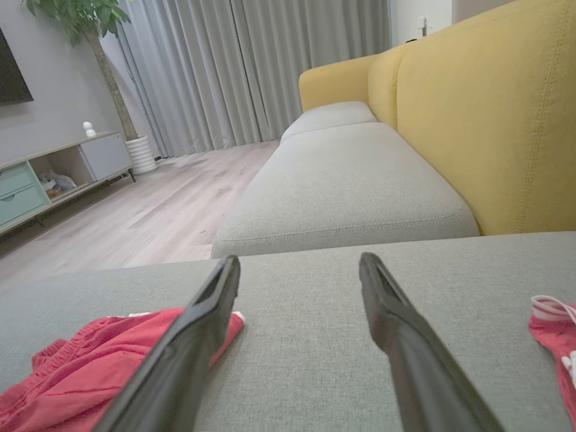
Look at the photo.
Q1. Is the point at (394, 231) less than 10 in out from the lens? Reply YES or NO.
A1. NO.

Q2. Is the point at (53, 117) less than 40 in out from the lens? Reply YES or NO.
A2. NO.

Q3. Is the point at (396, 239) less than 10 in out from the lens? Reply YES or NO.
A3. NO.

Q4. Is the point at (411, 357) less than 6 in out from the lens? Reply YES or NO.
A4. YES.

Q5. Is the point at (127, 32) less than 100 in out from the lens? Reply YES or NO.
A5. NO.

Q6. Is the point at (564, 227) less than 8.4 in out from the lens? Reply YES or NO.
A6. NO.

